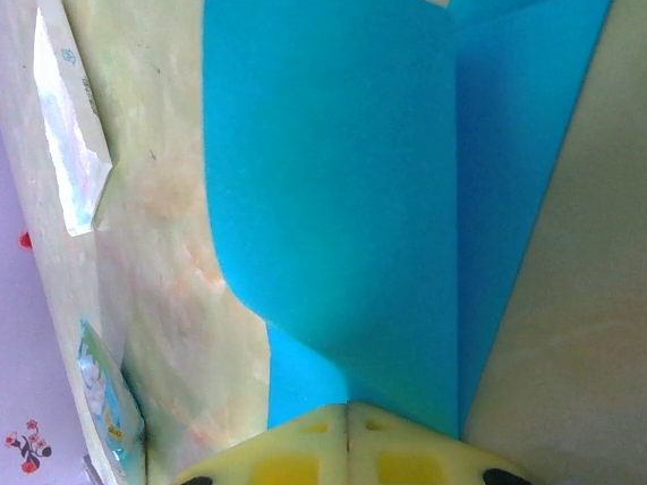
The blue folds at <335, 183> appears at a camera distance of 6 centimeters.
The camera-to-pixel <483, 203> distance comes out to 6 centimeters.
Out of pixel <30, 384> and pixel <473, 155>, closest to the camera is pixel <473, 155>.
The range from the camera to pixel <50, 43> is 19 centimeters.
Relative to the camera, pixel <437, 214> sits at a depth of 6 centimeters.
